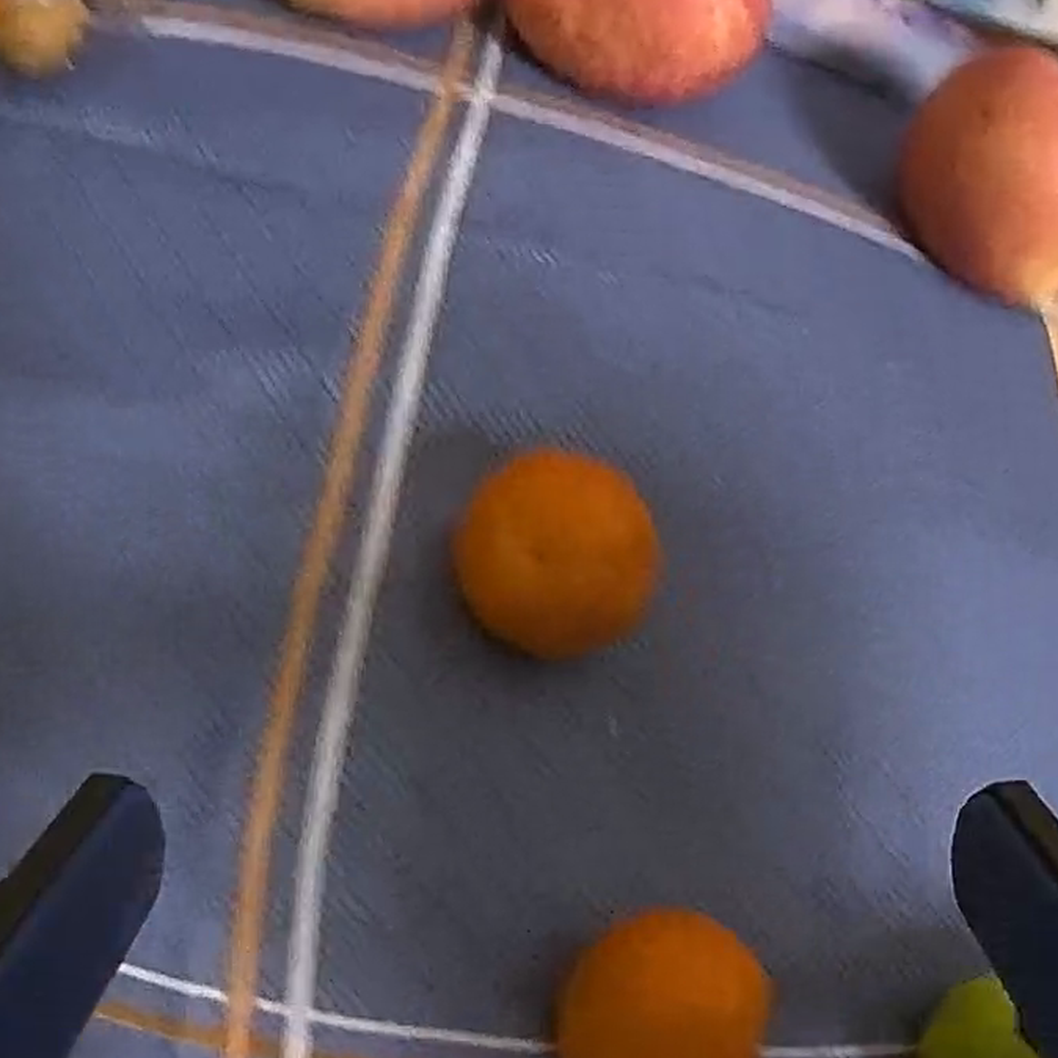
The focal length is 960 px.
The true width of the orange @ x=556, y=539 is 3.6 centimeters.
